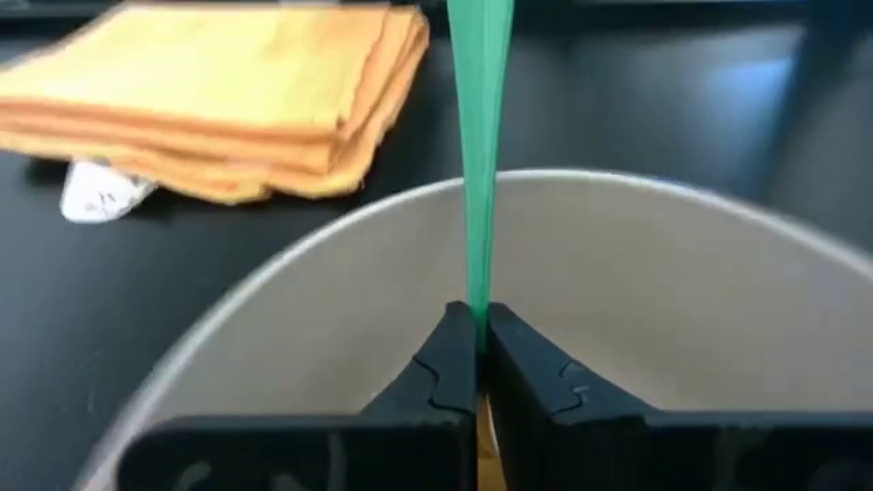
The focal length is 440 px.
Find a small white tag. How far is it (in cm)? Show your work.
Location: (96, 191)
Endpoints: (65, 186), (136, 204)
Span in pixels = sqrt((136 - 65)^2 + (204 - 186)^2) = 73 px
Physical span: about 3.9 cm
Distance = focal length * physical span / span in pixels = 440 * 3.9 / 73 = 23.5 cm
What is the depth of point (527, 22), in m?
0.338
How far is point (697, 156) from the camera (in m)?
0.224
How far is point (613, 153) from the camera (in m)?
0.230
